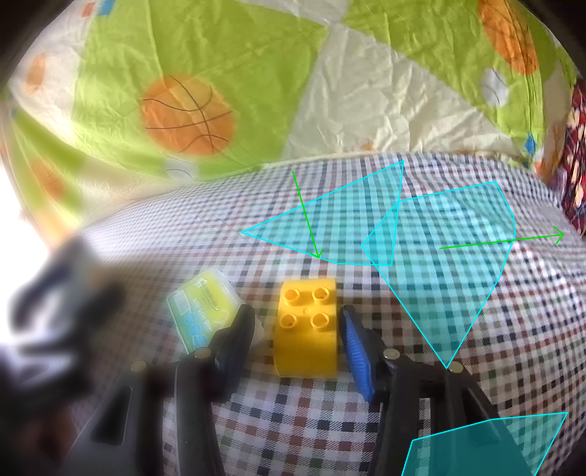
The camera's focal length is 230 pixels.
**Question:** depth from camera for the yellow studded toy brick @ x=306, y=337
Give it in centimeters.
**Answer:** The yellow studded toy brick @ x=306, y=337 sits 10.0cm from the camera.

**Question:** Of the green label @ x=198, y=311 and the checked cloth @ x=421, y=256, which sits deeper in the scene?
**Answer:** Out of the green label @ x=198, y=311 and the checked cloth @ x=421, y=256, the one further from the camera is the checked cloth.

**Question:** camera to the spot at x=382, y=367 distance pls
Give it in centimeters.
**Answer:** From the viewpoint of this photo, the spot at x=382, y=367 is 6.7cm away.

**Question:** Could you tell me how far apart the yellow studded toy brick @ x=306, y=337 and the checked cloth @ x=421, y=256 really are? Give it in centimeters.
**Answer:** The distance separating the yellow studded toy brick @ x=306, y=337 and the checked cloth @ x=421, y=256 is roughly 12.7cm.

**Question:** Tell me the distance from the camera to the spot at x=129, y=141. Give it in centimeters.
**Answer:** The range from the camera to the spot at x=129, y=141 is 28.5cm.

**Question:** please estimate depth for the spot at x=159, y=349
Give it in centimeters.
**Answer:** The spot at x=159, y=349 sits 15.0cm from the camera.

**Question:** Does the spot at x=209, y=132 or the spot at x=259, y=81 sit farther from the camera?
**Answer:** Seen from the camera, of the spot at x=209, y=132 and the spot at x=259, y=81 the further one is the spot at x=209, y=132.

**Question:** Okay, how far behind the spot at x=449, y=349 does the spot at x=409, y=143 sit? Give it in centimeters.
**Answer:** The camera's distance to the spot at x=409, y=143 is greater than its distance to the spot at x=449, y=349 by 17.0cm.

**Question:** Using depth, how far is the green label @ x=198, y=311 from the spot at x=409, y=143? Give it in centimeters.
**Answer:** The 3D distance between the green label @ x=198, y=311 and the spot at x=409, y=143 comes to 34.3cm.

